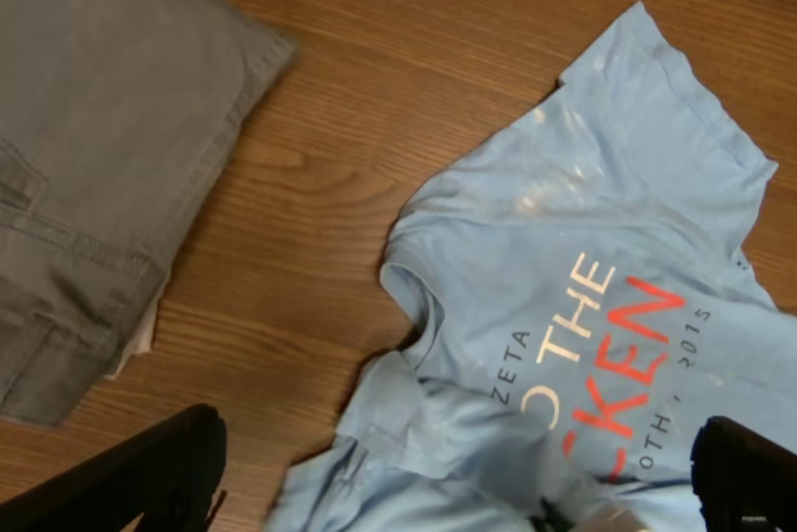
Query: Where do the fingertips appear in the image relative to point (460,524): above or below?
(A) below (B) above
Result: (B) above
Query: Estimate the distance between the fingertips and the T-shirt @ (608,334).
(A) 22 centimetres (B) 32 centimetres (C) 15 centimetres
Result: (B) 32 centimetres
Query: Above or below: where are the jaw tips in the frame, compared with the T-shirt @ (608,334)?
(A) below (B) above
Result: (A) below
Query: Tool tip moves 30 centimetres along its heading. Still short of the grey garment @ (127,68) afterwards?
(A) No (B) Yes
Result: (A) No
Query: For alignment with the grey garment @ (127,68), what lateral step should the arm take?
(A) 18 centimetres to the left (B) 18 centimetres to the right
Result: (A) 18 centimetres to the left
